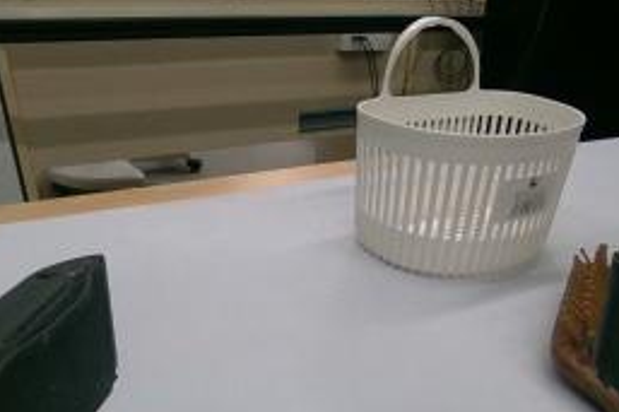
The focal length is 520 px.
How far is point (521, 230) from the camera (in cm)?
34.1
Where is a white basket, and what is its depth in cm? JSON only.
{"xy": [463, 152], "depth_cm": 30.5}
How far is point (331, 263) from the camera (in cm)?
36.7
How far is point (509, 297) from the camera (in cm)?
33.2
